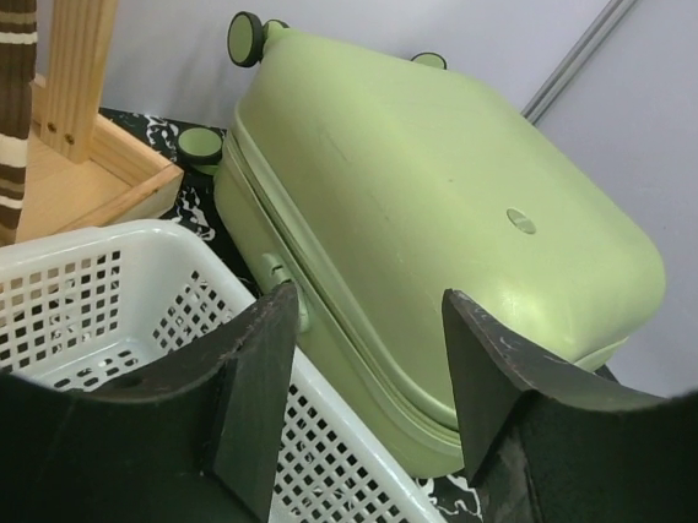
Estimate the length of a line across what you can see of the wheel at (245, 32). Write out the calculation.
Physical size ~ 5.3 cm
Opposite edges: (245, 12), (245, 66)
Apparent size = 66 - 12 = 54 px
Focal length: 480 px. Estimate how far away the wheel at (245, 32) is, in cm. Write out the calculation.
Distance = focal length * physical size / apparent size = 480 * 5.3 / 54 = 47.1 cm
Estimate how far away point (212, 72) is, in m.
0.615
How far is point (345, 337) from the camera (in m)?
0.393
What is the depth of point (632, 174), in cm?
78.5
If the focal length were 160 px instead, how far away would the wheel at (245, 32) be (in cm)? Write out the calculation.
Distance = focal length * physical size / apparent size = 160 * 5.3 / 54 = 15.7 cm
